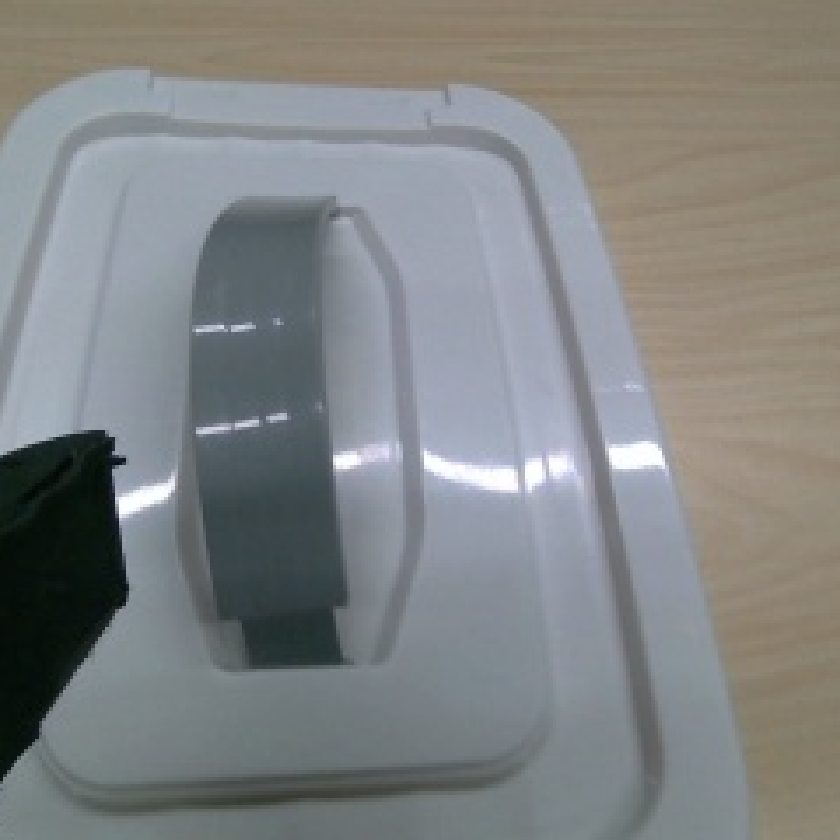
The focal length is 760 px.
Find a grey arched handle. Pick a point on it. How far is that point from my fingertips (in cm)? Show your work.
Where the fingertips would meet: at (488, 470), depth ≈ 11.4 cm
Grey arched handle: at (260, 435), depth ≈ 13.6 cm
Forward = object depth − fingertip depth = 13.6 − 11.4 = 2.2 cm
Right of the fingertips ≈ -3.9 cm
Down from the fingertips ≈ -0.5 cm
Total distance = √(forward² + right² + down²) = √(2.2² + (-3.9)² + (-0.5)²) = 4.5 cm
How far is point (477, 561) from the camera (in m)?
0.175
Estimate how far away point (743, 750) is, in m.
0.160
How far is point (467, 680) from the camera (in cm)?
16.1
